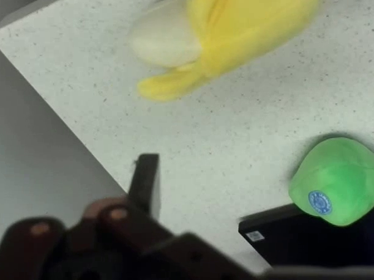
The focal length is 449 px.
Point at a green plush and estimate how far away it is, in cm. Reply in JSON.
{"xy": [340, 181], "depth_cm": 33.5}
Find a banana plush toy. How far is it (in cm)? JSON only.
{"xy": [264, 16], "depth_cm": 25.4}
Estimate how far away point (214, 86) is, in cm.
35.2
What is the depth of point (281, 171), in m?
0.400
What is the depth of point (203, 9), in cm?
25.8
